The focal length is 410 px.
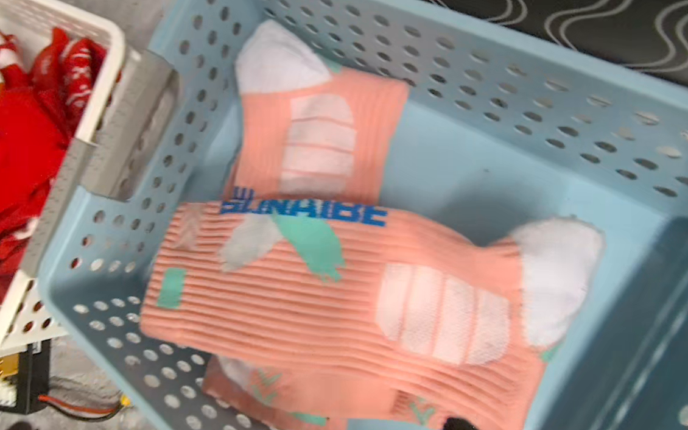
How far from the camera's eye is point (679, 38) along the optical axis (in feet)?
0.809

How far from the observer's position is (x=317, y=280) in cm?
20.7

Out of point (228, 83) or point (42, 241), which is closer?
point (42, 241)

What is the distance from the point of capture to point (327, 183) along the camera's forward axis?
0.235 meters

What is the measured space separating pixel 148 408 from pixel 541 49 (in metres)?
0.216

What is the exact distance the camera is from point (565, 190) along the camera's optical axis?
246mm

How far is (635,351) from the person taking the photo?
0.776ft

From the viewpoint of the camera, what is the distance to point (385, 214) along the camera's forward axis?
209mm

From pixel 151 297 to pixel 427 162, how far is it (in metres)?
0.175

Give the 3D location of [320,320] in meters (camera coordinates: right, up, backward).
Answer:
(-0.013, -0.049, -0.206)

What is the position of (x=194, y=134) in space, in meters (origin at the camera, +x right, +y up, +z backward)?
(-0.099, 0.050, -0.255)

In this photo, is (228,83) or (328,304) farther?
(228,83)

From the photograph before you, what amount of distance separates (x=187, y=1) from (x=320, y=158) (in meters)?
0.107

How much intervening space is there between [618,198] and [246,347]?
198mm

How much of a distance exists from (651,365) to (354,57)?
204 millimetres

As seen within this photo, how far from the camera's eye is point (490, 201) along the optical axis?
0.250 meters

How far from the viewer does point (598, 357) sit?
238 millimetres

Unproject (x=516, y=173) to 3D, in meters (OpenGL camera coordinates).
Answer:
(0.089, 0.021, -0.250)

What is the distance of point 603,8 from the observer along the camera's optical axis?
0.246 meters

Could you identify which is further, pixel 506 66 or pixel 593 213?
pixel 593 213

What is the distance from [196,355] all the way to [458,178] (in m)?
0.185
